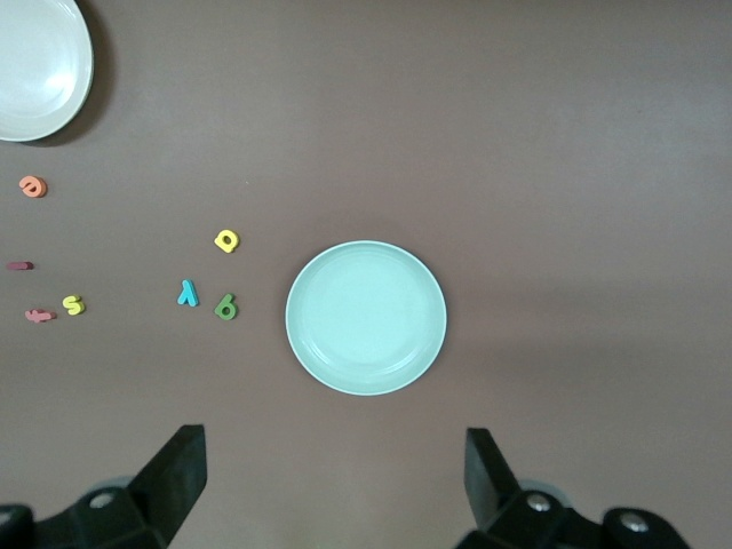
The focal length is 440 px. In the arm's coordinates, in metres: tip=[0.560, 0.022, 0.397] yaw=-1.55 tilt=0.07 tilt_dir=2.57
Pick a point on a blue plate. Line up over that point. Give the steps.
Blue plate: pixel (367, 313)
Where the gripper would land: (368, 270)
Offset right in the picture ≈ -0.002 m
Offset up in the picture ≈ -0.057 m
Picture right, in the arm's axes = (cos(yaw), sin(yaw)) = (cos(-1.55), sin(-1.55)) = (0.021, -1.000)
Picture up, in the arm's axes = (-sin(yaw), cos(yaw)) = (1.000, 0.021)
Move = offset right × picture right + offset up × picture up = -0.002 × (0.021, -1.000) + (-0.057) × (1.000, 0.021) = (-0.057, 0.001) m
Goal = tip + move = (0.560, 0.022) + (-0.057, 0.001) = (0.503, 0.023) m
Distance to move = √((-0.057)² + 0.001²) = 0.057 m
Already lined up (within 0.02 m)? 0.057 ≥ 0.02, so no
